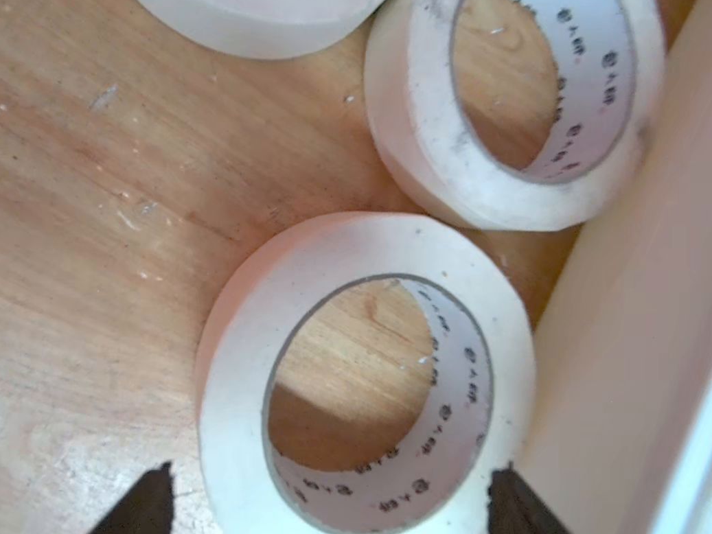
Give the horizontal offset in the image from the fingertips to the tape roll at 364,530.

Right by 1.4 centimeters

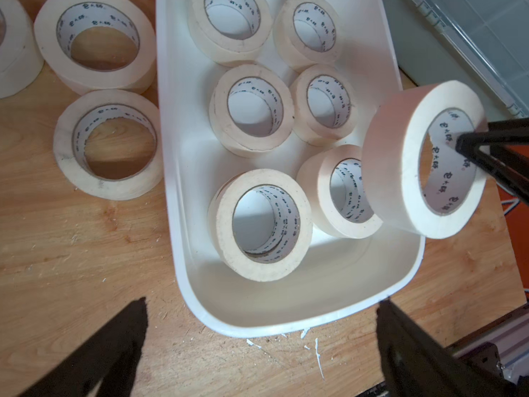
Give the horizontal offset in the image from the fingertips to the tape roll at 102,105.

Left by 16.8 centimeters

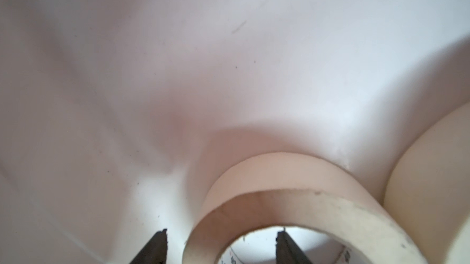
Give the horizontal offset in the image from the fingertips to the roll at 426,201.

Right by 9.2 centimeters

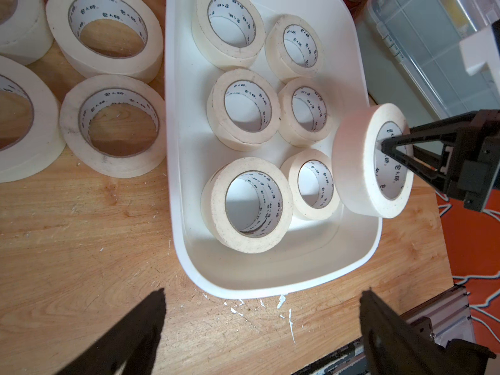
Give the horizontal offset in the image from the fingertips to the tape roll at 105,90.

Left by 18.0 centimeters

